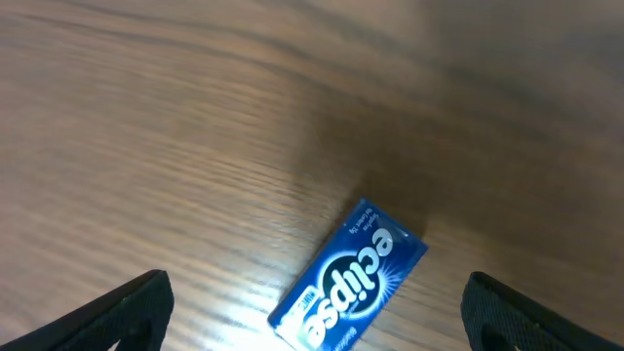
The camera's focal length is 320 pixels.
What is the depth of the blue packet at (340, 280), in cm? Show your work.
Physical span ≈ 3.8 cm
Edges: (314, 260), (379, 311)
Apparent span = √((379 − 314)² + (311 − 260)²) = 83 px
Depth = focal length × physical span ÷ apparent span = 320 × 3.8 ÷ 83 = 14.7 cm
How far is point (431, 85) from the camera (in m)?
0.175
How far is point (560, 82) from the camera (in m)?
0.166
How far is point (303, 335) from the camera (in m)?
0.148
